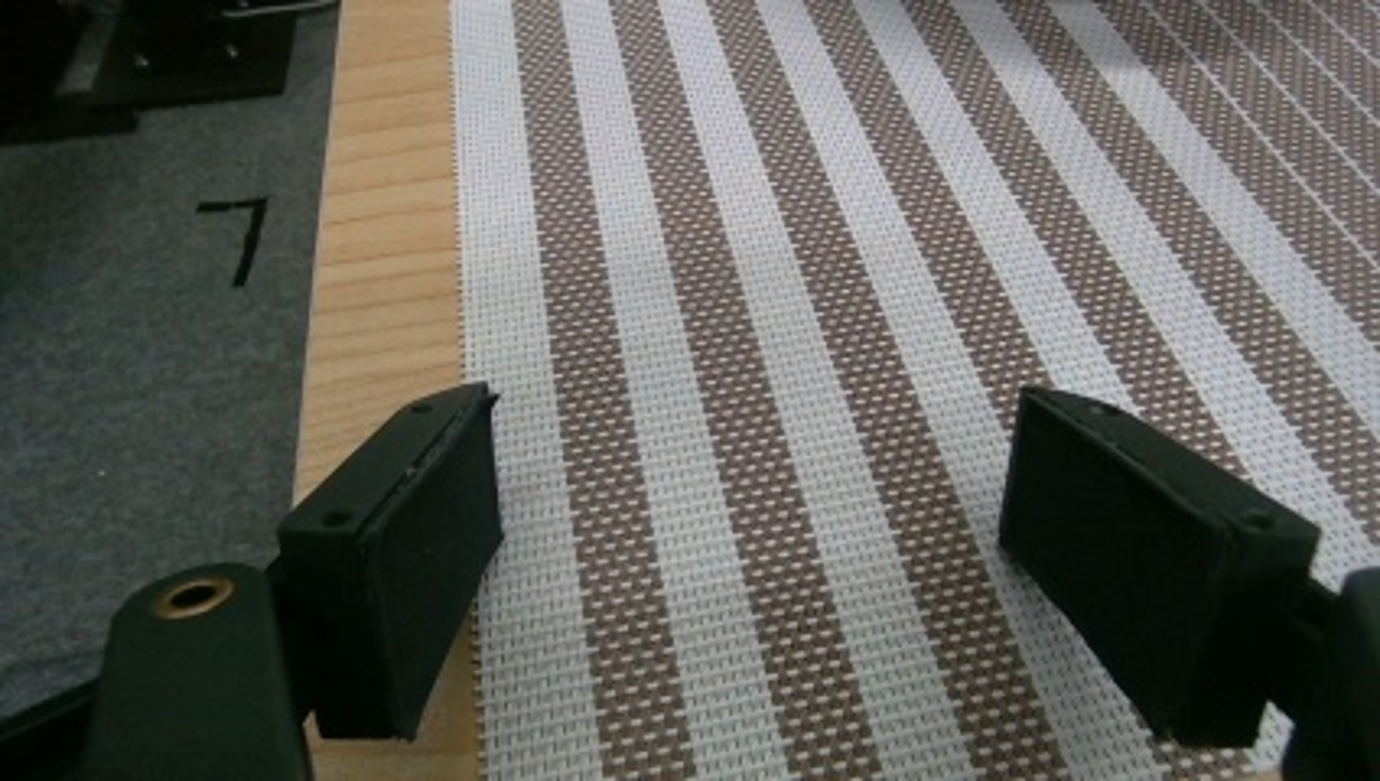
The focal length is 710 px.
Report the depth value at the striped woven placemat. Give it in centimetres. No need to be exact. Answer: 12 centimeters
